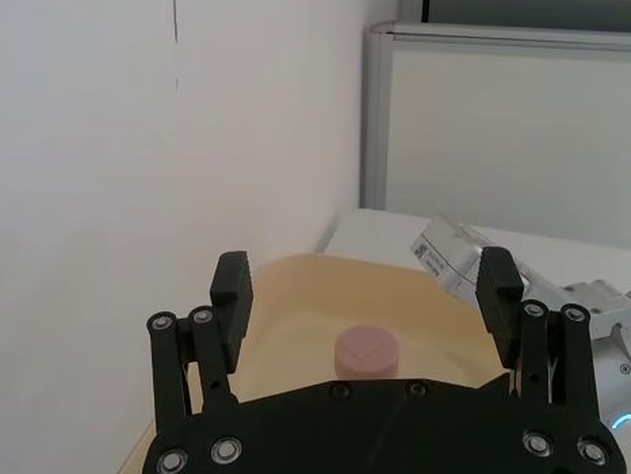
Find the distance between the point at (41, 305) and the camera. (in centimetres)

about 25.5 cm

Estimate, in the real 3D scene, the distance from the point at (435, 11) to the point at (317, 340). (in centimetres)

about 66.9 cm

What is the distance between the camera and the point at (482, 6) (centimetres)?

about 89.6 cm

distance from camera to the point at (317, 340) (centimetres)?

about 52.7 cm

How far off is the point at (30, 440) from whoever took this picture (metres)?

about 0.268 m

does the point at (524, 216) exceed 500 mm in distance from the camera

yes

